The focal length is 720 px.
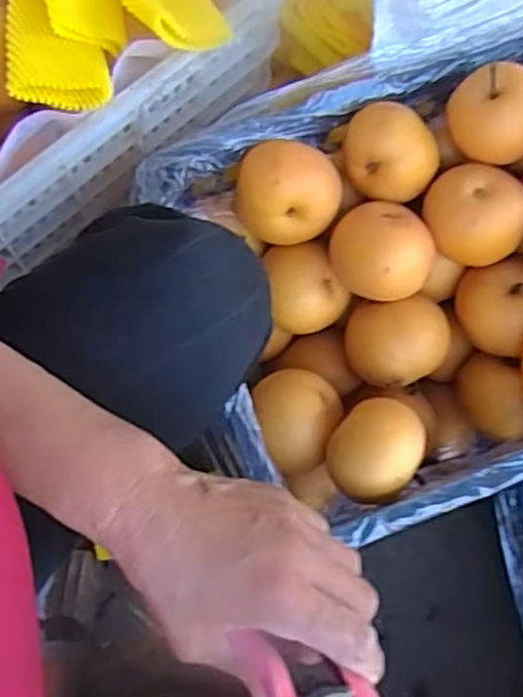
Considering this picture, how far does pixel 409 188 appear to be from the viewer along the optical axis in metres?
0.623

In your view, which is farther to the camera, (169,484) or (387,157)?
(387,157)

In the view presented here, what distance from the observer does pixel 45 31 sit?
0.577 m

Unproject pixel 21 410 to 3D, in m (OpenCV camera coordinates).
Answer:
(-0.118, 0.028, 0.355)

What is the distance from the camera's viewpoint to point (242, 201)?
60.0cm

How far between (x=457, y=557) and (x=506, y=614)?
6.8cm

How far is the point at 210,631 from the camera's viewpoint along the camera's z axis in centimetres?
33.6

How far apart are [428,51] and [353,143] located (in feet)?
0.366

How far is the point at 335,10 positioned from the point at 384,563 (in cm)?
59.2

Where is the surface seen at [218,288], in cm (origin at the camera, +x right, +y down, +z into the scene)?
(-2.4, -3.4, 38.5)

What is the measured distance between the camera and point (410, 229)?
0.602 metres

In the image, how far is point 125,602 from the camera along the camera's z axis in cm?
78.2

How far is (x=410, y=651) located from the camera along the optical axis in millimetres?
802

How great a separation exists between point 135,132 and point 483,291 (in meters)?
0.346

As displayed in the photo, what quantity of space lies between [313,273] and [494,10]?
0.935ft

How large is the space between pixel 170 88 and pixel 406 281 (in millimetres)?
269

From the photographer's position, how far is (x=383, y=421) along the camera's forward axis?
57.5 cm

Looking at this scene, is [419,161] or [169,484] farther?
[419,161]

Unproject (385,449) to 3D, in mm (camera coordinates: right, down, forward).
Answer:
(94, 73, 568)

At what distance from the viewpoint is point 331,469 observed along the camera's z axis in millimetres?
583
